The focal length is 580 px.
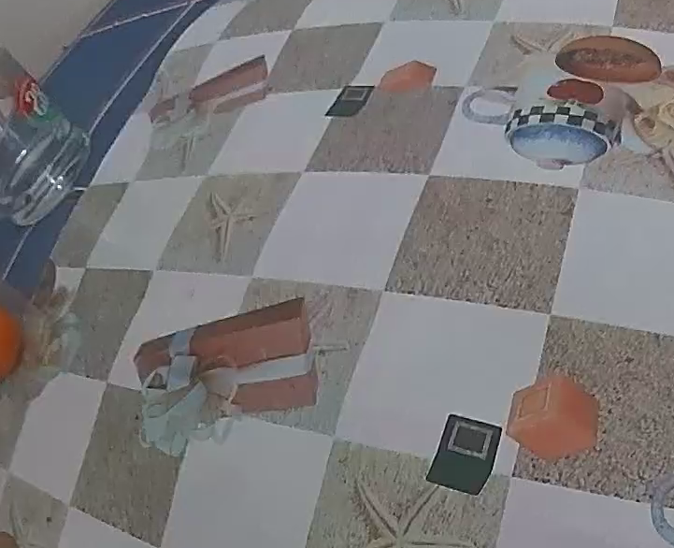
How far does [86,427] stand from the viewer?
261mm

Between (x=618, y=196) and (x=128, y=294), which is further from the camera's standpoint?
(x=128, y=294)

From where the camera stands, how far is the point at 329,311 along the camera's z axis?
0.766ft

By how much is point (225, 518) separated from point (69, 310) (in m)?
0.175

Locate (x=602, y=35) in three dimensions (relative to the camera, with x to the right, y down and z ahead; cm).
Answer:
(12.9, -13.7, 26.8)

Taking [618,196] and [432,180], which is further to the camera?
[432,180]

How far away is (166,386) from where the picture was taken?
0.249 m

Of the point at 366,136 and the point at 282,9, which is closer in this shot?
the point at 366,136

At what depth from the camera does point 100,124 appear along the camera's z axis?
423mm

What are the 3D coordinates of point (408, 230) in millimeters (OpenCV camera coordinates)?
(29, -18, 240)

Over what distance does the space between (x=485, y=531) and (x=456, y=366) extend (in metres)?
0.060

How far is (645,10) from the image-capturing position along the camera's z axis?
269 millimetres

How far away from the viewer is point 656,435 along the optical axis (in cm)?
15.7

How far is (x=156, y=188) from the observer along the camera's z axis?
1.097 ft

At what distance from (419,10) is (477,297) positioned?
0.211 m

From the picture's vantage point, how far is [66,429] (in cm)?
26.7

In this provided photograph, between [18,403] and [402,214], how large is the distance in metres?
0.241

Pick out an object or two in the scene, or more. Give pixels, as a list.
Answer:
- glass mug (9, 155)
